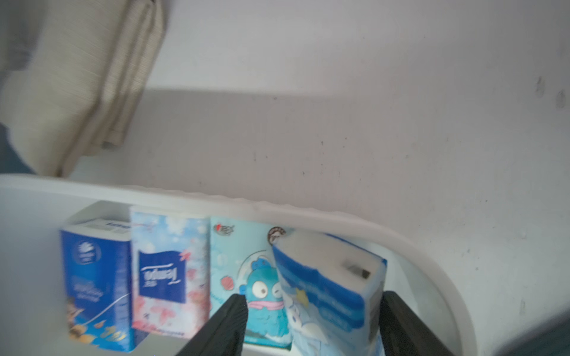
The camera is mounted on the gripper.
If the blue-and-white packet @ column 330, row 278 and the teal cartoon packet @ column 243, row 262 were slid sideways until both sat on one line of sight from the camera, which would be hidden behind the other, the teal cartoon packet @ column 243, row 262 or the blue-and-white packet @ column 330, row 278?

the teal cartoon packet

After turning the printed photo 360 degrees, which side of the teal cartoon packet @ column 243, row 262 is the blue-and-white packet @ column 330, row 278 on, right or left?

right

Suppose a sound pulse were emitted from the camera. Which would it hit sooner, the teal cartoon packet @ column 243, row 262 or the blue-and-white packet @ column 330, row 278?

the blue-and-white packet

